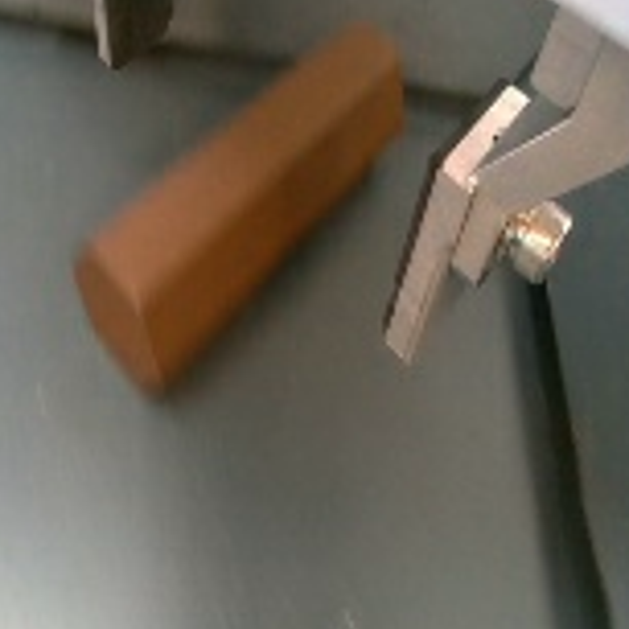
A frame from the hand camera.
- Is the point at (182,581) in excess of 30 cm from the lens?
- no
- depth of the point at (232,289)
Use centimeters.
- 15.6 cm
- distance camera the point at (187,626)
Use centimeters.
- 13.6 cm
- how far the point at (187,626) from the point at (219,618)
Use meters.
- 0.007 m
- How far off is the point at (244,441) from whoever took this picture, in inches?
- 6.2 in
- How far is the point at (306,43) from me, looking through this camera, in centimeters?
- 21.1 cm
